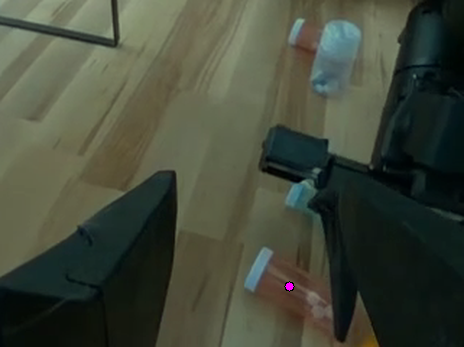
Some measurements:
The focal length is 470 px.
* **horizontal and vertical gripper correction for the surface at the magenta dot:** right: 1 inch; down: 6 inches
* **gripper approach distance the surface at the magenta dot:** 5 inches
